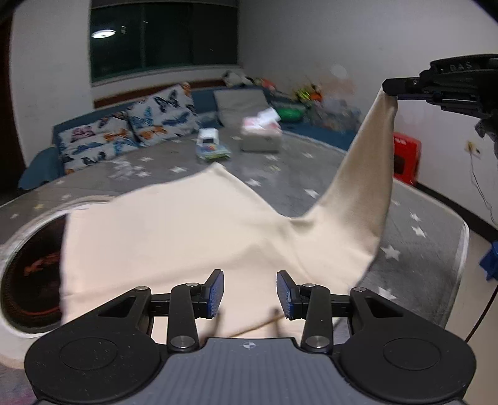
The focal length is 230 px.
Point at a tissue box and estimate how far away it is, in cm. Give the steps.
Location: (258, 138)
Opposite edges: (240, 134), (281, 135)
Apparent span = √((281 - 240)² + (135 - 134)²) = 41 px
Real span ≈ 9.0 cm
Depth = focal length · real span / apparent span = 230 · 9.0 / 41 = 50.5 cm
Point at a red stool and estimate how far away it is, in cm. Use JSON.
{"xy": [407, 148], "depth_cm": 138.8}
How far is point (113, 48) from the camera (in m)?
1.760
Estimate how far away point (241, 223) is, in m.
0.274
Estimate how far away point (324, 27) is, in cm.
167.8
